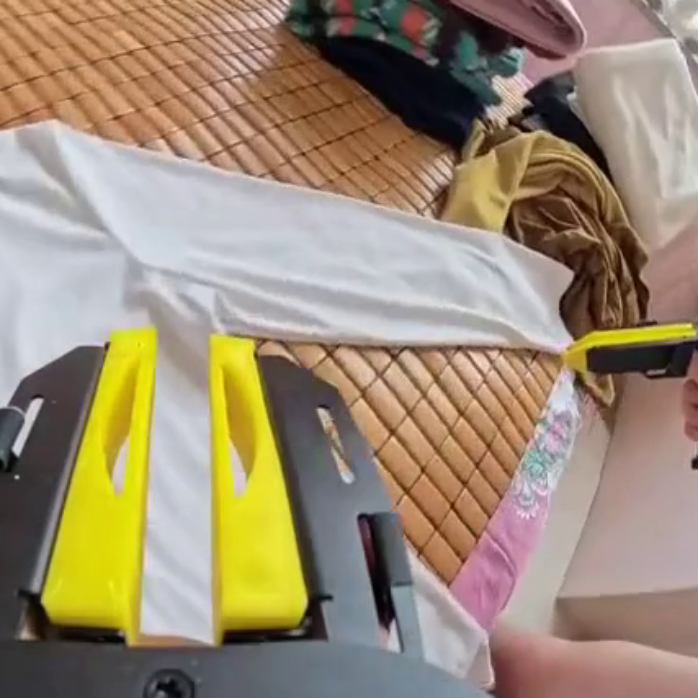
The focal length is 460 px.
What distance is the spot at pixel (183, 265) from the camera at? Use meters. 0.351
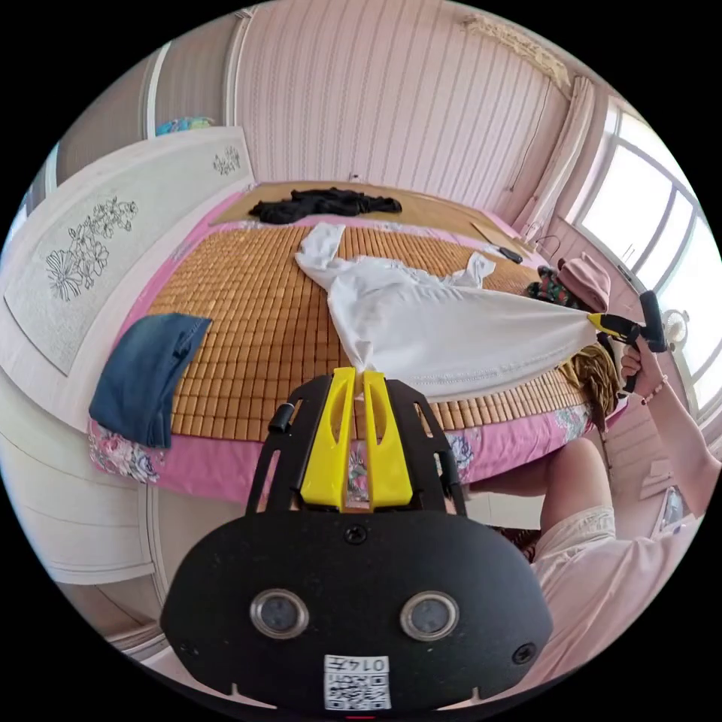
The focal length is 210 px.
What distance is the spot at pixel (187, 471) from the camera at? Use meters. 0.274
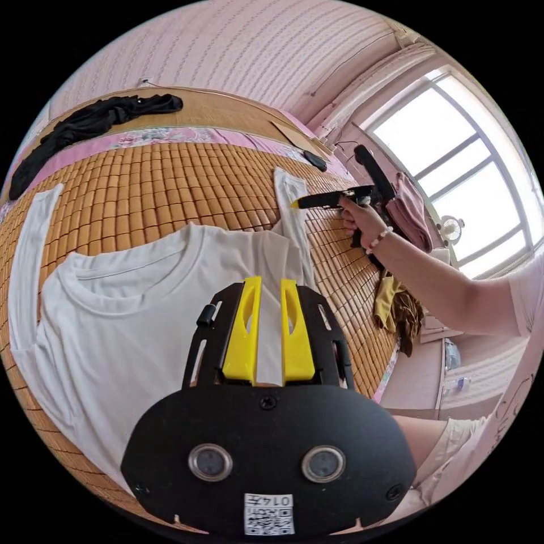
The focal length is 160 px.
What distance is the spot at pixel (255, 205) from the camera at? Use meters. 0.361
